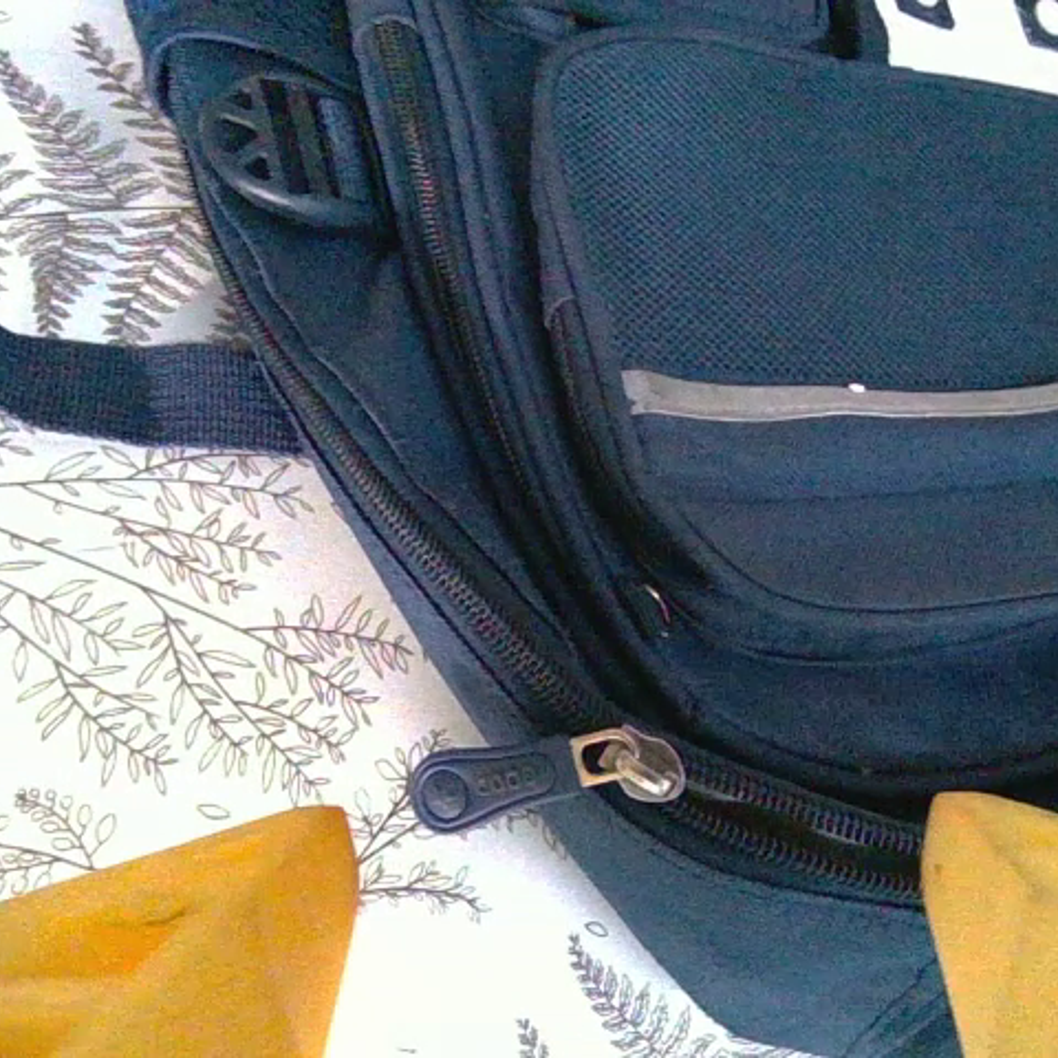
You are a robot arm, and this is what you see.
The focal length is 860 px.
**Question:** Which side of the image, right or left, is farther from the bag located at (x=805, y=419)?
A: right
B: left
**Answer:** B

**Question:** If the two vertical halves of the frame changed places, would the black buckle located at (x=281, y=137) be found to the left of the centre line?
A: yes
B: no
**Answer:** B

